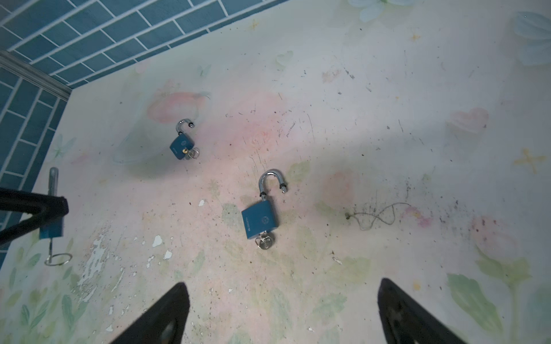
**Compute the distance along the gripper's forward axis from the finger tips to the padlock seen at column 182, row 145. Answer in a sentence.**
The remaining forward travel before the fingers are even with the padlock seen at column 182, row 145 is 29 centimeters.

**what's the side-to-side gap from the fingers to the padlock seen at column 182, row 145
Answer in a sentence.**
The lateral offset of the padlock seen at column 182, row 145 from the gripper fingertips is 18 centimeters to the left.

